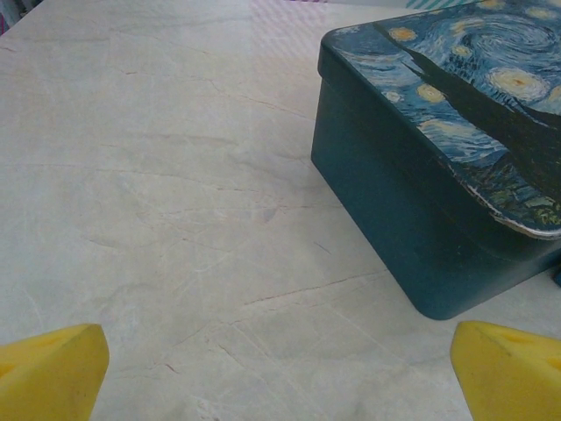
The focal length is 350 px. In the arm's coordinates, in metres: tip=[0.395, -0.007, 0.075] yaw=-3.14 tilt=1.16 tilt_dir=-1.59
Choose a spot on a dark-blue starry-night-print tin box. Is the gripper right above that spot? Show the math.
Dark-blue starry-night-print tin box: pixel (436, 148)
Going straight down, the gripper lands at: (271, 392)
Error right in the image ~ 0.053 m
Error up in the image ~ 0.058 m
Image right, in the arm's axes = (cos(yaw), sin(yaw)) = (cos(-3.14), sin(-3.14)) = (-1.000, -0.002)
Image up, in the arm's axes = (-sin(yaw), cos(yaw)) = (0.002, -1.000)
Move = error right * image right + error up * image up = 0.053 * (-1.000, -0.002) + 0.058 * (0.002, -1.000) = (-0.053, -0.058) m
Target = tip + move = (0.395, -0.007) + (-0.053, -0.058) = (0.342, -0.065) m
Length of the move = sqrt((-0.053)**2 + (-0.058)**2) = 0.079 m
Lined up (within 0.02 m)? 0.079 >= 0.02, so no
